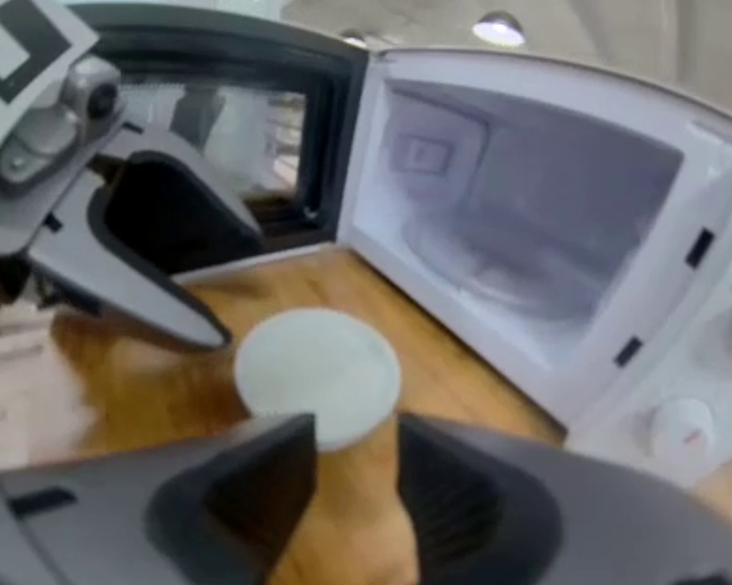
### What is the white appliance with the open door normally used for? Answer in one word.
Heating

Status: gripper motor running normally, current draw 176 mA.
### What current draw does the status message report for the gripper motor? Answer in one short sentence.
The gripper motor is drawing 176 mA.

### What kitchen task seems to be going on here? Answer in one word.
Microwaving

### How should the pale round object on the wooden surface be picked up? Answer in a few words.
Gently, by its edge.

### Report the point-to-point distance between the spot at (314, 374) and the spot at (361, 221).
Somewhere around 23.2 centimetres.

